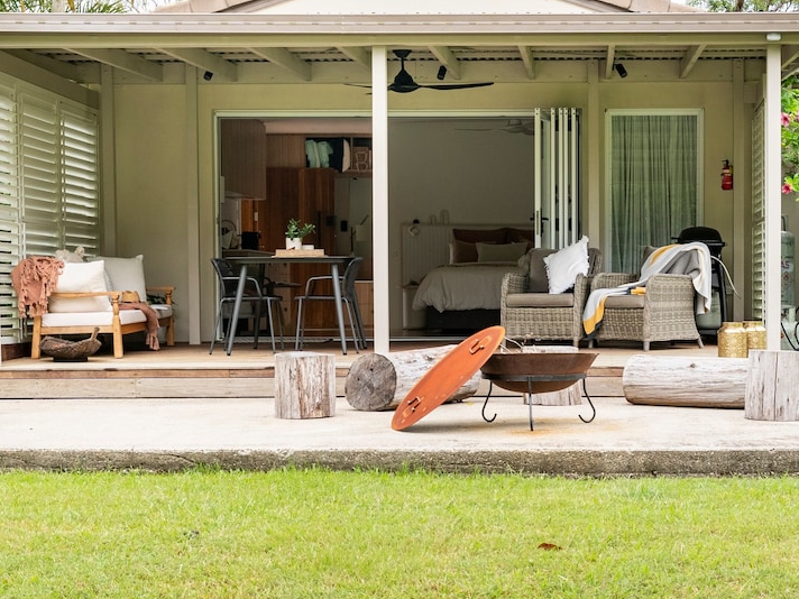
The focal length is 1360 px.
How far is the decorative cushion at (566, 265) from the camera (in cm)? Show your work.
Endpoints: (587, 236), (550, 293)
True size: about 45.8 cm
Size in pixels = sqrt((587 - 550)^2 + (293 - 236)^2) = 68 px
Distance from the camera = focal length * true size / size in pixels = 1360 * 45.8 / 68 = 916.0 cm
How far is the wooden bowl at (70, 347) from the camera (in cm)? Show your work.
Endpoints: (40, 350), (101, 345)
True size: about 36.7 cm
Size in pixels = sqrt((101 - 40)^2 + (350 - 345)^2) = 61 px
Distance from the camera = focal length * true size / size in pixels = 1360 * 36.7 / 61 = 818.2 cm
